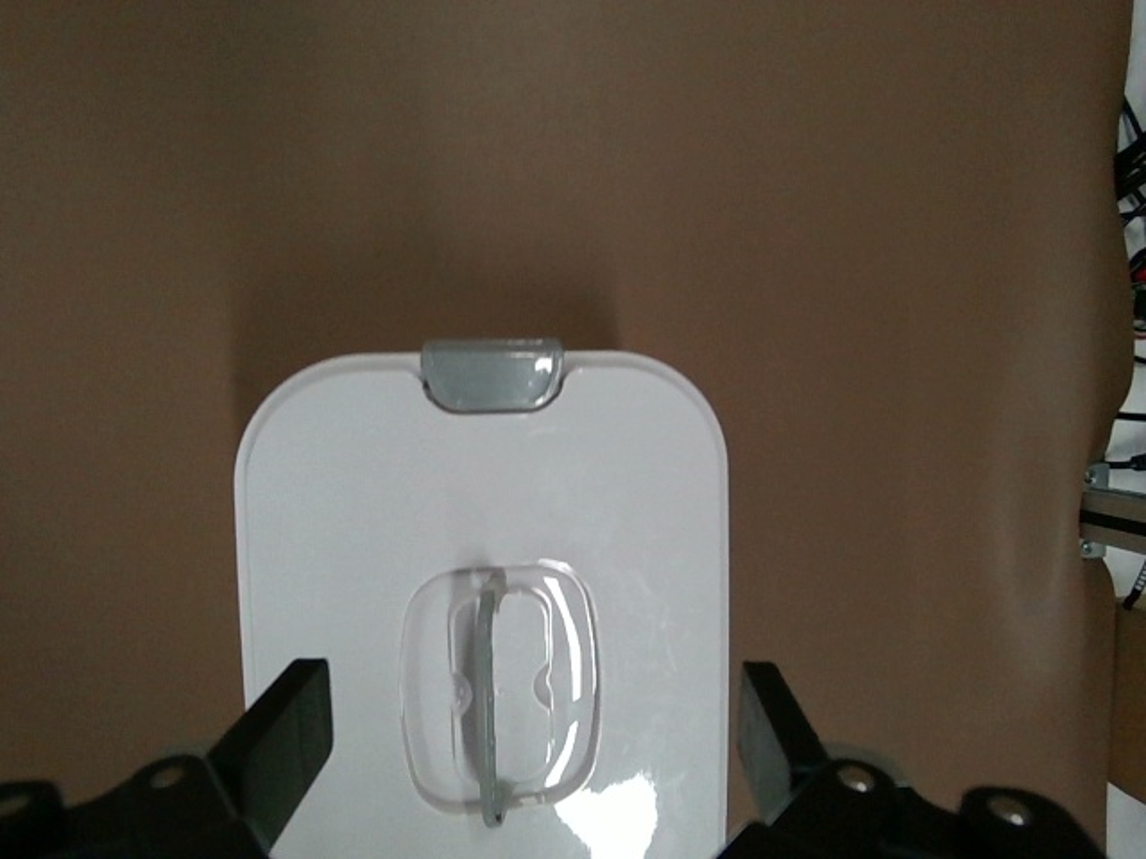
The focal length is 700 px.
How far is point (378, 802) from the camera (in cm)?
33.3
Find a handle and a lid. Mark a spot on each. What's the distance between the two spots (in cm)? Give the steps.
Handle: at (486, 698), depth ≈ 33.7 cm
Lid: at (359, 537), depth ≈ 31.8 cm
Difference across the image ≈ 9.9 cm
Depth difference = 33.7 - 31.8 = 1.9 cm
Distance = √(difference across the image² + depth difference²) = √(9.9² + 1.9²) = 10.1 cm
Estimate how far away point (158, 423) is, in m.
0.439
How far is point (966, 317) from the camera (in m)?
0.545
